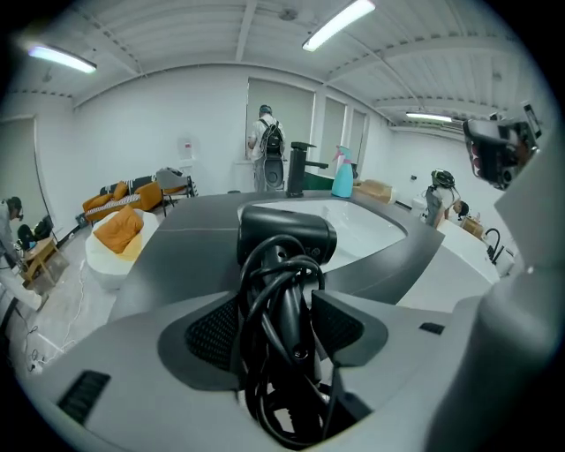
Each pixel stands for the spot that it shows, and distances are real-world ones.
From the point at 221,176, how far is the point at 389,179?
5.625 meters

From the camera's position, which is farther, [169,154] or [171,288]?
[169,154]

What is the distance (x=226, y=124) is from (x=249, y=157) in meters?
0.793

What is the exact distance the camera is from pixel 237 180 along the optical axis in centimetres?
223.4

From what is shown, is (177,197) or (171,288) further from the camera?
(177,197)

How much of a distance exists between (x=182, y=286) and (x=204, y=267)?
3.7 cm

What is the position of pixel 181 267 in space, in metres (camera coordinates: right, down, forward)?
(-0.137, 0.057, 0.153)

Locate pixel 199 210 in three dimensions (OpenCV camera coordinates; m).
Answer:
(-0.212, -0.039, 0.315)

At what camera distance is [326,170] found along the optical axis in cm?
354.0

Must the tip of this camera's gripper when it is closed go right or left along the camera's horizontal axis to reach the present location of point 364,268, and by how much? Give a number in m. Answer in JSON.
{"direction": "right", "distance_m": 0.118}

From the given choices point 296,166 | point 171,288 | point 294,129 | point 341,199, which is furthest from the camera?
point 294,129

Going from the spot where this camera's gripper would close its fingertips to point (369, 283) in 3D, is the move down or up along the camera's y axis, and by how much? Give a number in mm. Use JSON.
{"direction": "down", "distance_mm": 26}

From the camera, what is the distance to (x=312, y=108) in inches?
100.20

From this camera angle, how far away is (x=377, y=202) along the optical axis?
0.523 metres

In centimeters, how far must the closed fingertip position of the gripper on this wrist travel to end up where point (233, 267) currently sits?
9.2

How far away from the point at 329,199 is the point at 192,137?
9.265ft

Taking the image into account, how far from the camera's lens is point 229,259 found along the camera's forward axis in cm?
17.8

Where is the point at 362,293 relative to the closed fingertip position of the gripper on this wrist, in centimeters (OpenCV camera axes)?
(9.3, 3.1, 3.1)

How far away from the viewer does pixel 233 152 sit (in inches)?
94.32

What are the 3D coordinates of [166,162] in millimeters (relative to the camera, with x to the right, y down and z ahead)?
(-2215, -1214, 1953)

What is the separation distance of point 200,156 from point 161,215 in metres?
1.323

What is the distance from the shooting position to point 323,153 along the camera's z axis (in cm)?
324.6

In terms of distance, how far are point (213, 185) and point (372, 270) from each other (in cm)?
297.8

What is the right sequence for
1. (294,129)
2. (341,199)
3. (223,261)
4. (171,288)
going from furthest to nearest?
(294,129), (341,199), (223,261), (171,288)

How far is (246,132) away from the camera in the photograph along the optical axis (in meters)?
2.350

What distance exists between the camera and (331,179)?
276.7 cm

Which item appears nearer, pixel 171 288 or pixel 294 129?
pixel 171 288
